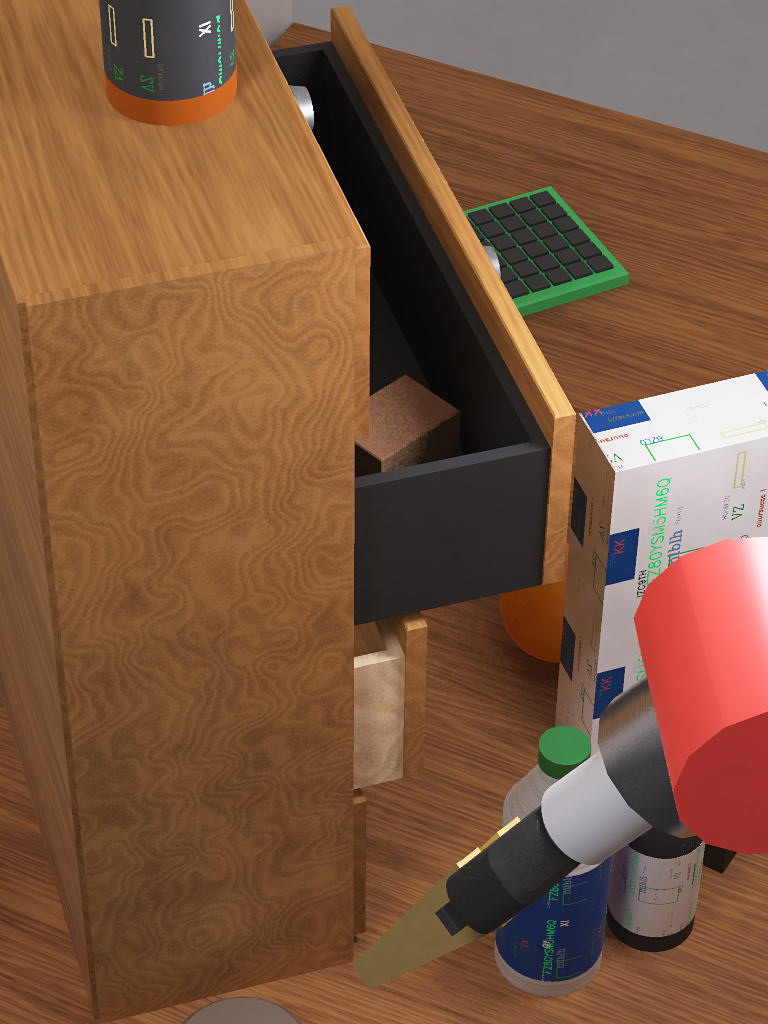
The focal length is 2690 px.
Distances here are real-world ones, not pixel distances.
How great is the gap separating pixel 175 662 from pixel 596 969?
0.380 m

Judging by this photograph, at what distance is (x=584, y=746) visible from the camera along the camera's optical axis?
1.530m

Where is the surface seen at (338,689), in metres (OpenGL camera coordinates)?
(-0.025, -0.098, -1.484)

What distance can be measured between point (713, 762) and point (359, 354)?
29.4 centimetres

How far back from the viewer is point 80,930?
5.212 feet

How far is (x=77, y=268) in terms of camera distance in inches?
49.79

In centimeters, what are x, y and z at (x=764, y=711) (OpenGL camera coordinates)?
(16.4, -8.6, -115.9)

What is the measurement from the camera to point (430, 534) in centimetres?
144.5

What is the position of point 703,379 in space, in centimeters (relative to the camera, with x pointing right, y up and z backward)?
(24.5, 10.2, -206.4)

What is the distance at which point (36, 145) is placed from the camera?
133.7cm

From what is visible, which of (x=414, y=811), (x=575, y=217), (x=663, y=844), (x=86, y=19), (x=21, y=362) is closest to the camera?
(x=21, y=362)

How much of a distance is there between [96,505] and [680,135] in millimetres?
1088

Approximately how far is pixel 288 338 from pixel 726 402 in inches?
15.88

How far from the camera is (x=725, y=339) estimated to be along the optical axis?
6.887 feet

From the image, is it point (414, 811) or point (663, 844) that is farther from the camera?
point (414, 811)

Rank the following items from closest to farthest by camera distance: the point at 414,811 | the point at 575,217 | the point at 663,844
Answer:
the point at 663,844
the point at 414,811
the point at 575,217

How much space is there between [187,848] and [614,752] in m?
0.373

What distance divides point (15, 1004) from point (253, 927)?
0.156 metres

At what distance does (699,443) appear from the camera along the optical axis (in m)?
1.591

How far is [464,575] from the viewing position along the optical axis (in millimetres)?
1475

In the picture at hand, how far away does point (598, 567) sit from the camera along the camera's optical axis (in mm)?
1640

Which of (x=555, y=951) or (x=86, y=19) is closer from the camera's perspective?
(x=86, y=19)
